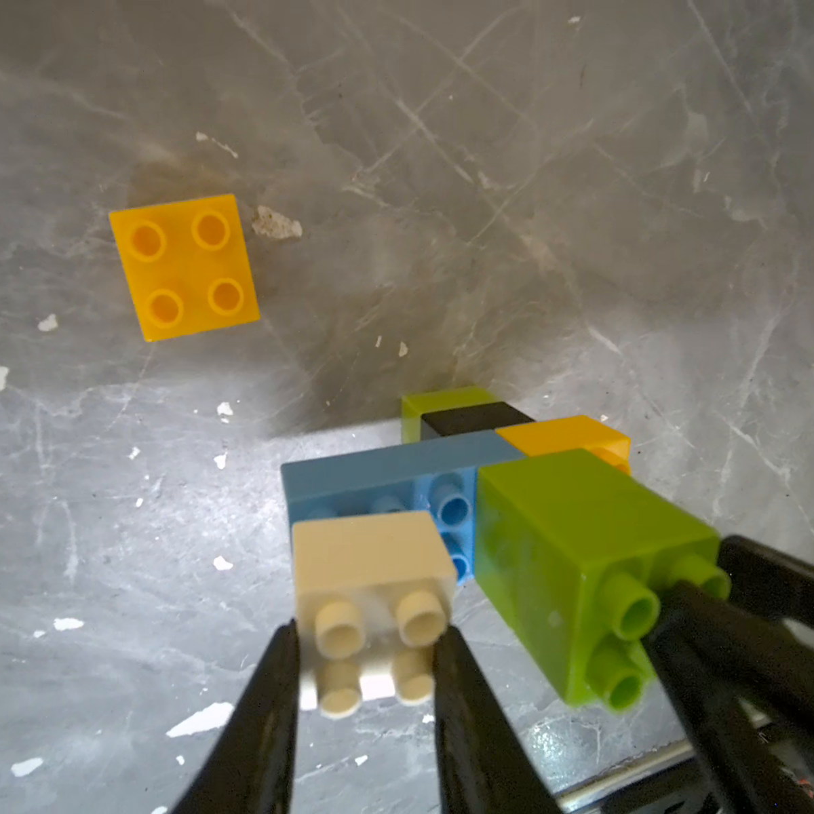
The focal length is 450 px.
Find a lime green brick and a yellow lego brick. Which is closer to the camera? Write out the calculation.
Lime green brick: pixel (583, 544), depth ~ 8.7 cm
Yellow lego brick: pixel (181, 244), depth ~ 11.9 cm
Compare the depths: 8.7 < 11.9
Answer: lime green brick
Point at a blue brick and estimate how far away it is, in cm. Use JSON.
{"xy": [420, 476], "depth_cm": 11.4}
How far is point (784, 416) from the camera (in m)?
0.225
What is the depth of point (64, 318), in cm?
13.3
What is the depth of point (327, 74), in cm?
13.3
